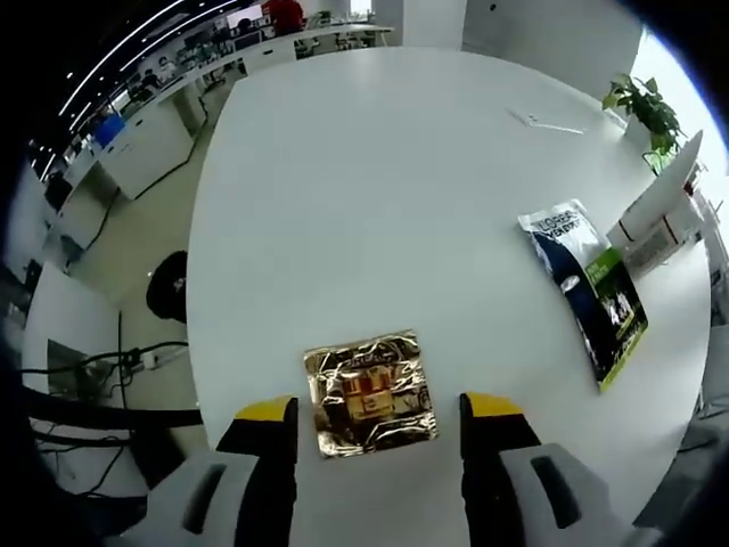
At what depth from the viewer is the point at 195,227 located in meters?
0.154

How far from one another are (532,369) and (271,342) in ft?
0.484

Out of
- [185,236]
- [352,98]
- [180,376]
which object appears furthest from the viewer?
[185,236]

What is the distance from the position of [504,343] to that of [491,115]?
295mm

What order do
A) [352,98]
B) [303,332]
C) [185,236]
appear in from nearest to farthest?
[303,332], [352,98], [185,236]

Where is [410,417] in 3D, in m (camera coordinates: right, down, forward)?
(0.017, 0.063, 0.105)

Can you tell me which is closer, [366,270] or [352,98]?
[366,270]

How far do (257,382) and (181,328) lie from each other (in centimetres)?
120.0

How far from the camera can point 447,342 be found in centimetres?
11.9

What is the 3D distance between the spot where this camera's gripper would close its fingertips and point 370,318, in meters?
0.035

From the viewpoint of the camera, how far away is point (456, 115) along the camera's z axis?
0.221m

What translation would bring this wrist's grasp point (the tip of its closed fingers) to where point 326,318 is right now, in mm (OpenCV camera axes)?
(-23, -34, 1)

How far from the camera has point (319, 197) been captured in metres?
0.160

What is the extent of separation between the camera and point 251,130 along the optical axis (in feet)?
0.703

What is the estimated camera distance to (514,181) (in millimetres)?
172

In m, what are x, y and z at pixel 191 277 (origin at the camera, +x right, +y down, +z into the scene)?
(-0.131, -0.008, 0.136)

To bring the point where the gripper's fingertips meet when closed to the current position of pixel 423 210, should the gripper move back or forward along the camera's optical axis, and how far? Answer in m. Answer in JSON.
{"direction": "forward", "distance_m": 0.030}

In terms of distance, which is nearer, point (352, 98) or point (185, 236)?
point (352, 98)

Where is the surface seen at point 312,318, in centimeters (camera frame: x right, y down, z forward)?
(-3.3, 1.6, 12.5)

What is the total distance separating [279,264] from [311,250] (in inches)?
0.85

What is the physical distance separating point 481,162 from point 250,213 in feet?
0.653

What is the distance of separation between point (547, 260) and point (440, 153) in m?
0.127

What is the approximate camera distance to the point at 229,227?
0.498ft

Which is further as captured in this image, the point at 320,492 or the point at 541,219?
the point at 541,219

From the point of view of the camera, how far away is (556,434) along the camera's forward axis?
9.4 cm

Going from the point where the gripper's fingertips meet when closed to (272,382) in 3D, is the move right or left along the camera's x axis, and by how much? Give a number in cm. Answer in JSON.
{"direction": "left", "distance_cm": 5.1}

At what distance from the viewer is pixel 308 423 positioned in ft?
0.339
